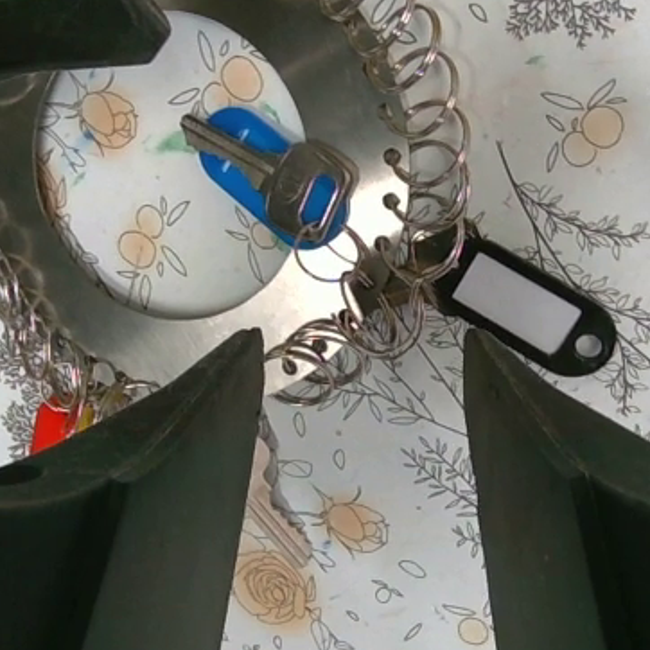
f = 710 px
1. Which is closer, the blue tag or the blue-headed key, to the gripper fingertips?
The blue-headed key.
